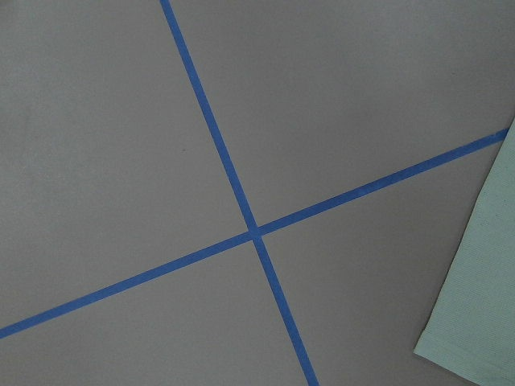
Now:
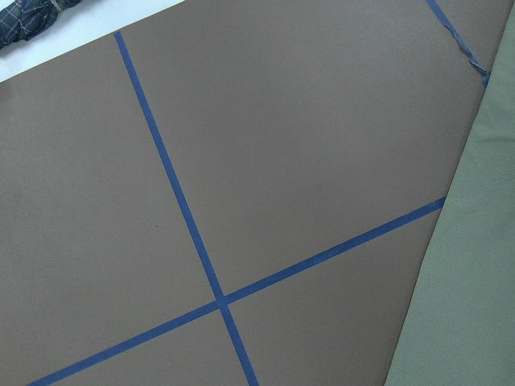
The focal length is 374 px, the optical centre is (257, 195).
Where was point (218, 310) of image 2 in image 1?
[251, 241]
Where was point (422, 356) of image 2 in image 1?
[470, 296]
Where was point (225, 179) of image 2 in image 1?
[261, 100]
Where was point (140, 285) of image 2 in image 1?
[166, 212]
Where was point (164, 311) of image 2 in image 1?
[192, 240]
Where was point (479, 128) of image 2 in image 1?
out of view
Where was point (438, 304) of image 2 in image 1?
[491, 243]
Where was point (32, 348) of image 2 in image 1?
[51, 274]
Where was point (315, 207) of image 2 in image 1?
[362, 134]
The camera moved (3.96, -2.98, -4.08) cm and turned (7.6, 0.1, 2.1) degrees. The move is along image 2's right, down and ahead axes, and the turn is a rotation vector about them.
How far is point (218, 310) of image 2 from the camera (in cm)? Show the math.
Same point in image 1: (251, 241)
Lens distortion: small
With the camera's turn undone = (251, 241) rotated by (-7.6, -0.1, -2.1) degrees = (253, 293)
Parallax in x = 253 - 218 = 35 px
Pixels from centre = 253 - 257 = -4 px
Depth = (focal length × move right - pixels from centre × move ahead) / parallax = (374 × 3.96 - (-4) × (-4.08)) / 35 = (1481.04 - 16.32) / 35 = 1464.72 / 35 = 41.8 cm
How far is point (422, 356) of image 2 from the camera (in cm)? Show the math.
Same point in image 1: (470, 296)
Lens distortion: small
With the camera's turn undone = (470, 296) rotated by (-7.6, -0.1, -2.1) degrees = (483, 343)
Parallax in x = 483 - 422 = 61 px
Pixels from centre = 483 - 257 = 226 px
Depth = (focal length × move right - pixels from centre × move ahead) / parallax = (374 × 3.96 - 226 × (-4.08)) / 61 = (1481.04 - (-922.08)) / 61 = 2403.12 / 61 = 39.4 cm
